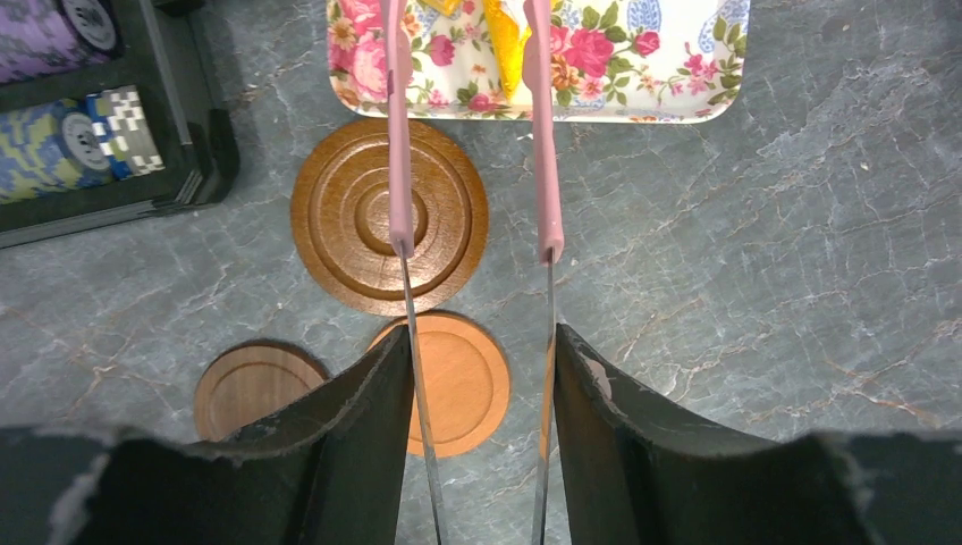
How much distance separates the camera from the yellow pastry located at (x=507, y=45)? 25 centimetres
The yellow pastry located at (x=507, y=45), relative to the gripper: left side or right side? right
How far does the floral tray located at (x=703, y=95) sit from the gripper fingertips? 20 centimetres
